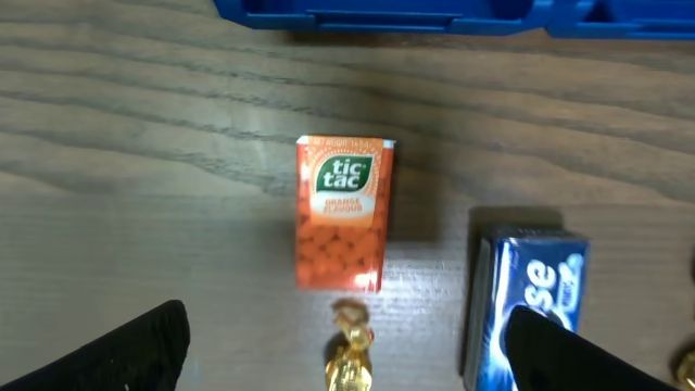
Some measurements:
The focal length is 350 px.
Query: Is the gold-wrapped candy located at <350, 353> outside the sphere of radius 0.04 m centered on the gripper fingertips? Return a boolean.
Result: true
Query: Taking the gold-wrapped candy located at <350, 353> as the starting point, is the flat orange rectangular candy box located at <341, 212> up or down in the frame?
Result: up
